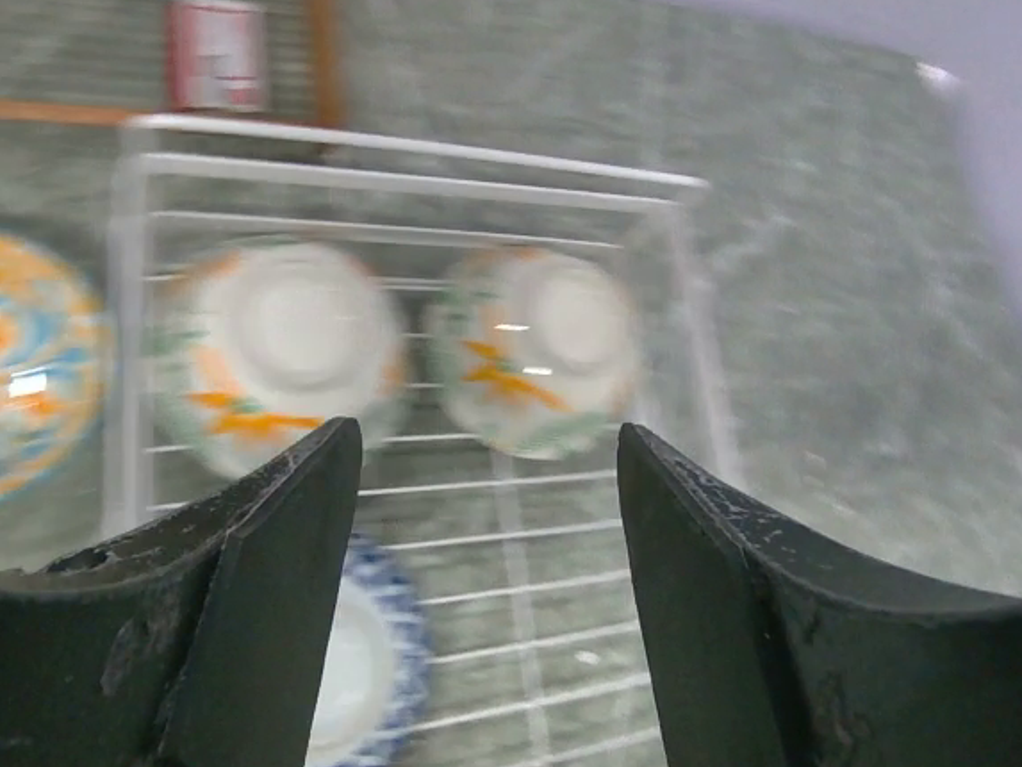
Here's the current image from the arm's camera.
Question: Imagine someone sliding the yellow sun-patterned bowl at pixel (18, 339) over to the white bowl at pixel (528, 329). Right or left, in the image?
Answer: right

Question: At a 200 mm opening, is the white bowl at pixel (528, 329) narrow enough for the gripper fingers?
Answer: yes

